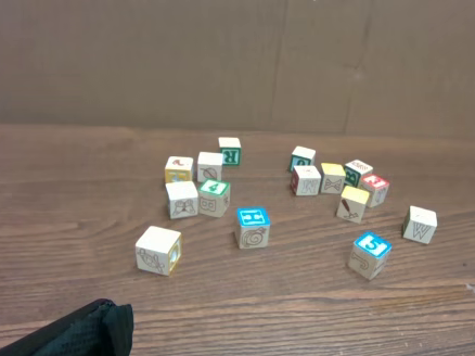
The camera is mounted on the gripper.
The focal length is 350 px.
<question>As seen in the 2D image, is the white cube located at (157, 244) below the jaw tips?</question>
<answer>No.</answer>
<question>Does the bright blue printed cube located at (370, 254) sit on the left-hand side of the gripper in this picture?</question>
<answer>No.</answer>
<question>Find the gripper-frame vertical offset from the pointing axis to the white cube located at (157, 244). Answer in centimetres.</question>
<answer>10.3 cm down.</answer>
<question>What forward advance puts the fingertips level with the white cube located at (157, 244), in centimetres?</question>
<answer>18.9 cm.</answer>
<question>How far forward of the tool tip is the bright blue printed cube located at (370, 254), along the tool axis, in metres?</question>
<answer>0.214 m.</answer>
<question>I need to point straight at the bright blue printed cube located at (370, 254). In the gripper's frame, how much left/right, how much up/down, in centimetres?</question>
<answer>7.8 cm right, then 13.1 cm down.</answer>
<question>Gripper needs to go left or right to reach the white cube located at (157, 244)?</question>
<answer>Left.</answer>
